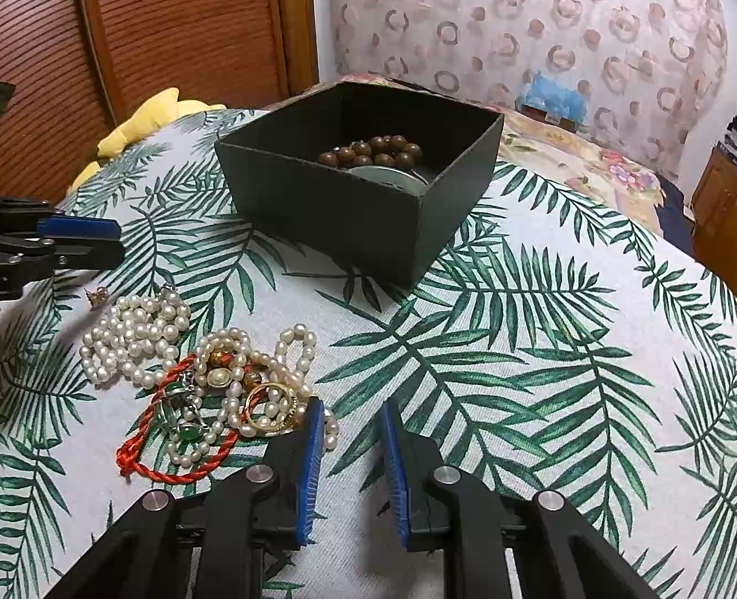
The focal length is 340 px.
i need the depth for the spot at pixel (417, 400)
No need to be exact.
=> 132 millimetres
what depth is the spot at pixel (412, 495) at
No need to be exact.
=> 71 millimetres
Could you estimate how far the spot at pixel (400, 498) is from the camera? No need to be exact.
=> 72 millimetres
